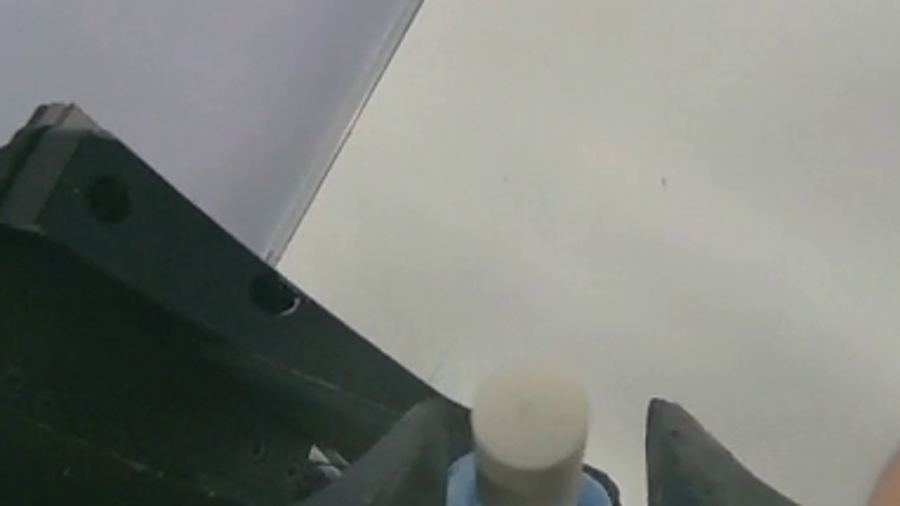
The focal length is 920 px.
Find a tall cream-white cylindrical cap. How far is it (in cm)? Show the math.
Position in the image: (533, 403)
Opposite edges: (477, 455), (583, 455)
Apparent size = 583 − 477 = 106 px
Physical size ≈ 1.5 cm
Distance = focal length × physical size ÷ apparent size = 920 × 1.5 ÷ 106 = 13.0 cm
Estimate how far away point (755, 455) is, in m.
0.537
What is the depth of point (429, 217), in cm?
71.2
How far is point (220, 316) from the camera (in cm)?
16.1
